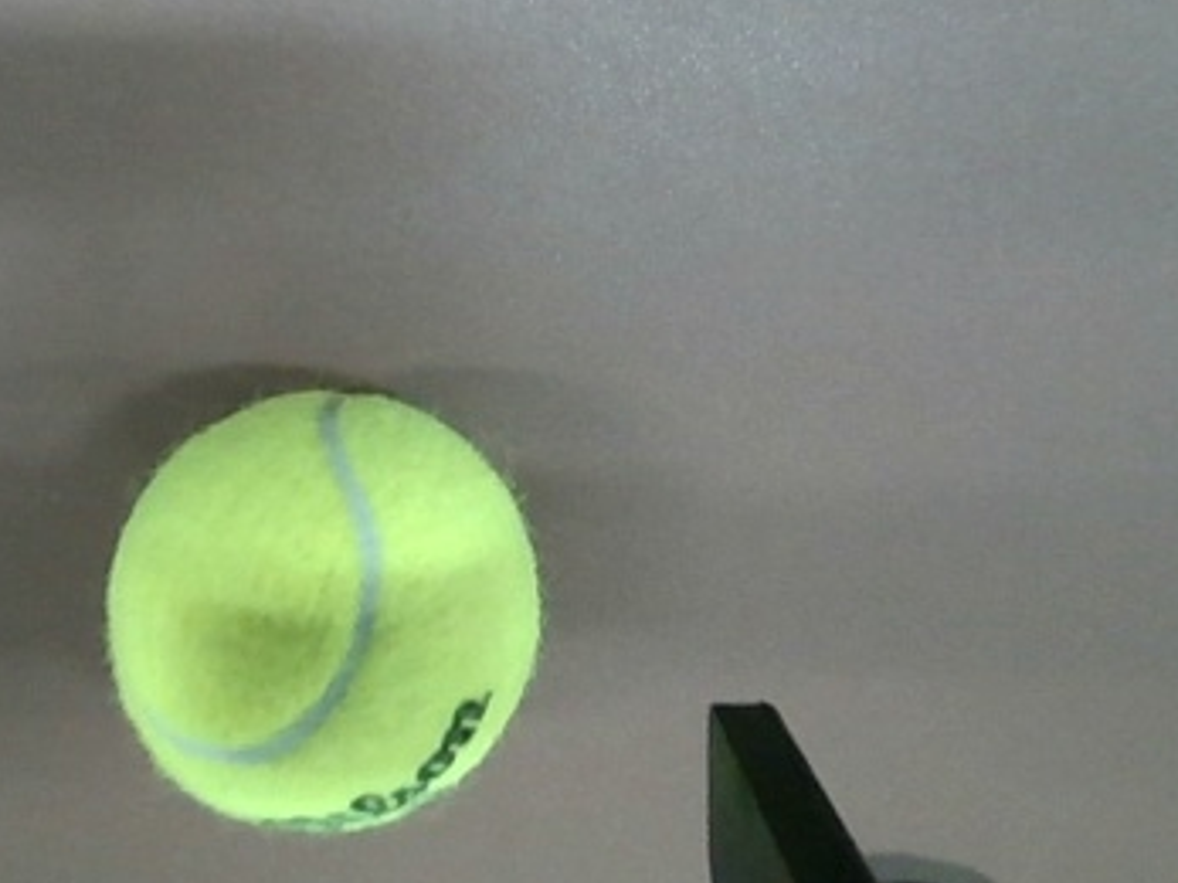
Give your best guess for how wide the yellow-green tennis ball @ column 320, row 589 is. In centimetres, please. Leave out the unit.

6.5

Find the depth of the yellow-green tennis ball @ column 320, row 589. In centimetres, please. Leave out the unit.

18.8

